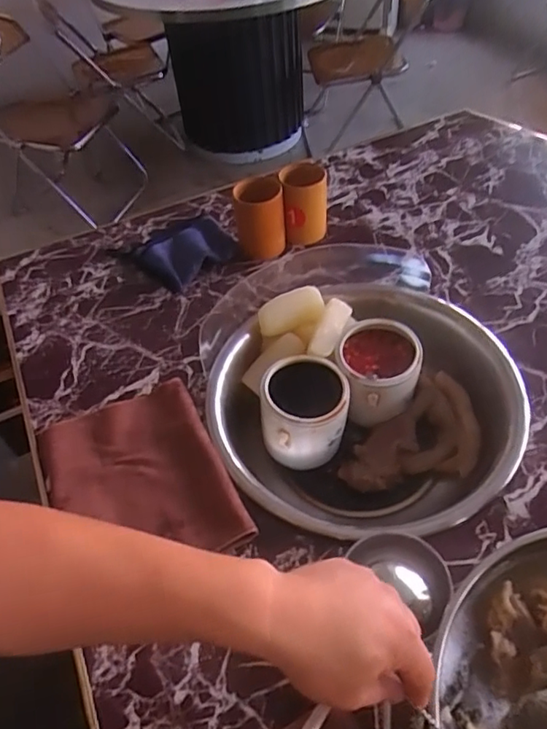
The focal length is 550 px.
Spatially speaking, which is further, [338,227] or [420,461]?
[338,227]

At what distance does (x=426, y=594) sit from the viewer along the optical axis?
572mm

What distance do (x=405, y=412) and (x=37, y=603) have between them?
0.63 m

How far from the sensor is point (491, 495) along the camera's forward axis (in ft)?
2.16

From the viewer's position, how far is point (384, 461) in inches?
32.38

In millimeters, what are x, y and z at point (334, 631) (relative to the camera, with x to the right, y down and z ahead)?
(38, 165, 337)

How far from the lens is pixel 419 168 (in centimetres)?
112.8

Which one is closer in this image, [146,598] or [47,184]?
[146,598]

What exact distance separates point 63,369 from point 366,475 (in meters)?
0.49

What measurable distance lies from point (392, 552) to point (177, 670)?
0.26 metres

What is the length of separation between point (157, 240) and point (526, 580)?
2.659 ft

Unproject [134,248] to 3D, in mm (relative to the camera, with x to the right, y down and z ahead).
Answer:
(-261, -217, 1025)

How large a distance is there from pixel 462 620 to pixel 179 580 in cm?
32.6

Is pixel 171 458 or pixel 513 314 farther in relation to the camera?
pixel 513 314

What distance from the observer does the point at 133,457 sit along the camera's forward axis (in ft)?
2.39

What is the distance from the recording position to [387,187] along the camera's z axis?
1.09 m

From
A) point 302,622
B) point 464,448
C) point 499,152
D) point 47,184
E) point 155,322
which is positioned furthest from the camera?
point 47,184

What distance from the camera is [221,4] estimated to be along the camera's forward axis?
6.342ft

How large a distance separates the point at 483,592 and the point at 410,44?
2629 mm

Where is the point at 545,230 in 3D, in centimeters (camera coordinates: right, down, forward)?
(48.6, -24.0, 97.7)

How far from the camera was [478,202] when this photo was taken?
3.409ft

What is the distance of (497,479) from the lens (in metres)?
0.67

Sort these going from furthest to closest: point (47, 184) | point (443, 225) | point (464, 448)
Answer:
point (47, 184) → point (443, 225) → point (464, 448)
